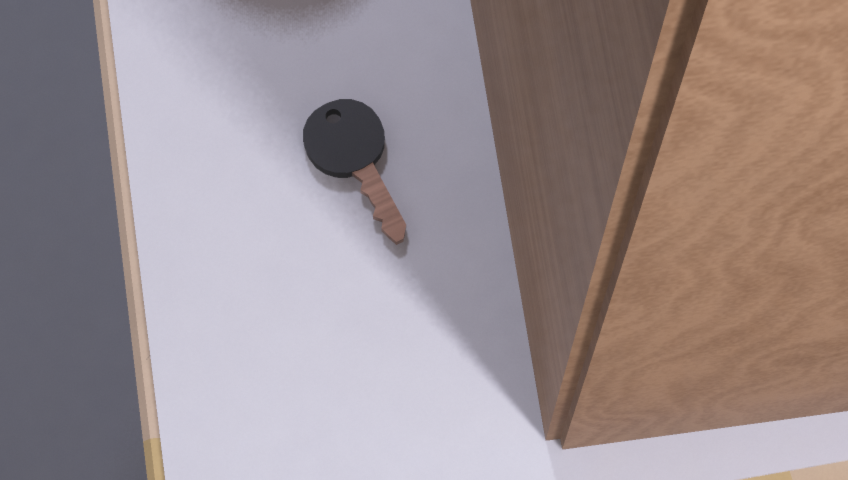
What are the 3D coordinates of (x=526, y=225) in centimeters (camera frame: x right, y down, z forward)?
(2.3, -0.3, 36.4)

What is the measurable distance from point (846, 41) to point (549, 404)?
17.4cm

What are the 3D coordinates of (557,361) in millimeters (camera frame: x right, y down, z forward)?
(28, 25, 340)

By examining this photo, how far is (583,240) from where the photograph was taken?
0.928ft

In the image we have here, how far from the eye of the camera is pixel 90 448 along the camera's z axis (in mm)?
1117

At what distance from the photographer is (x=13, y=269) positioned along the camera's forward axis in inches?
45.90

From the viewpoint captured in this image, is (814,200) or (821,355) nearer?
(814,200)

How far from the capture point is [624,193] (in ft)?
0.807

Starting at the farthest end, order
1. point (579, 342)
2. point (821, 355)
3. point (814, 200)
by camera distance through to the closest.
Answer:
1. point (821, 355)
2. point (579, 342)
3. point (814, 200)

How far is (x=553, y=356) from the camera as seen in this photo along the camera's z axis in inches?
13.60

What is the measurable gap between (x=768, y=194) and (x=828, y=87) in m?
0.035

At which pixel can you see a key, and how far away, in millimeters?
(354, 155), 405 millimeters

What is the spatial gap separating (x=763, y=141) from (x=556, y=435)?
162 millimetres

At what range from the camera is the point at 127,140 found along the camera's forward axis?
409 mm

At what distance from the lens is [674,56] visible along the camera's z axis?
20.6 cm

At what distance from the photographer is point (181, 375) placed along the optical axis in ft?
1.268

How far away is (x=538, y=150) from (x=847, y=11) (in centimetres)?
13.5

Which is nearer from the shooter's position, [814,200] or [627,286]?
[814,200]
